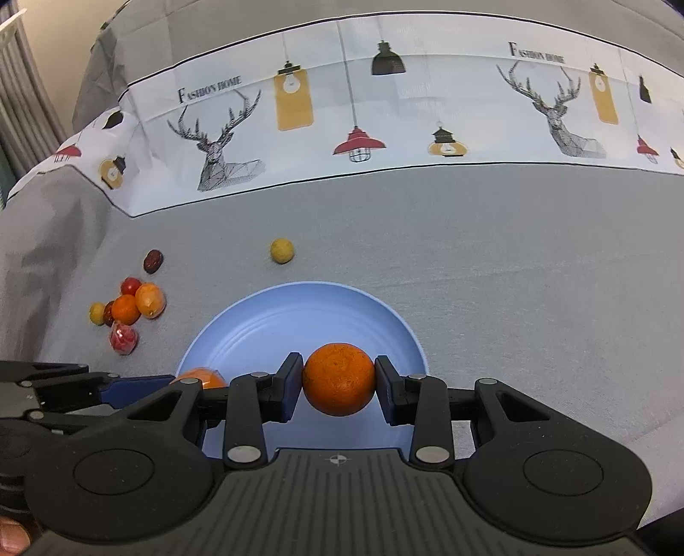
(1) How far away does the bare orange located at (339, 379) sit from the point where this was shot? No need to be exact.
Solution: 0.13 meters.
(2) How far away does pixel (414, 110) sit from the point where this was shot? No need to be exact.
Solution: 0.46 meters.
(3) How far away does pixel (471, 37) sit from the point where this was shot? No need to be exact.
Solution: 0.40 meters.
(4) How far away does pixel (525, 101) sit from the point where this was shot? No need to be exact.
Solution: 0.43 meters.
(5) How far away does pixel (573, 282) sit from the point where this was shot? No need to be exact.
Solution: 0.26 meters.
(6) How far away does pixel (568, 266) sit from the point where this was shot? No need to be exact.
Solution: 0.28 meters.
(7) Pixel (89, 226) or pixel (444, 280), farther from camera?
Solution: Pixel (89, 226).
